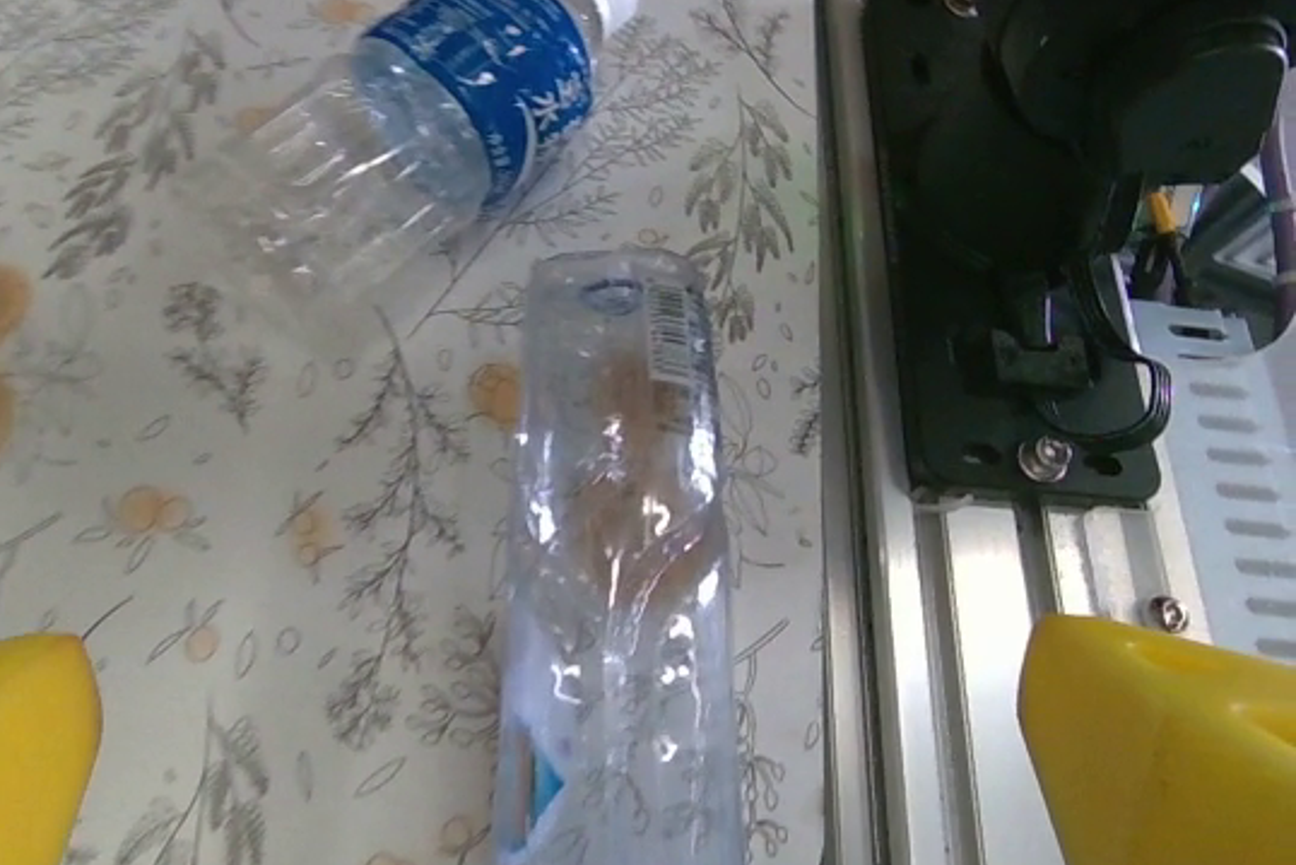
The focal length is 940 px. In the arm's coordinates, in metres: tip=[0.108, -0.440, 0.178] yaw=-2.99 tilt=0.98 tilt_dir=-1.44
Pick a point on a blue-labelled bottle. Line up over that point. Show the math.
Blue-labelled bottle: at (456, 112)
Going straight down, the gripper lands at: (533, 785)
Offset right in the picture ≈ -0.020 m
Offset up in the picture ≈ 0.166 m
Picture right, in the arm's axes = (cos(yaw), sin(yaw)) = (cos(-2.99), sin(-2.99)) = (-0.989, -0.151)
Picture up, in the arm's axes = (-sin(yaw), cos(yaw)) = (0.151, -0.989)
Move = offset right × picture right + offset up × picture up = -0.020 × (-0.989, -0.151) + 0.166 × (0.151, -0.989) = (0.045, -0.161) m
Target = tip + move = (0.108, -0.440) + (0.045, -0.161) = (0.153, -0.601) m
Length of the move = √(0.045² + (-0.161)²) = 0.167 m
Already lined up (within 0.02 m)? 0.167 ≥ 0.02, so no
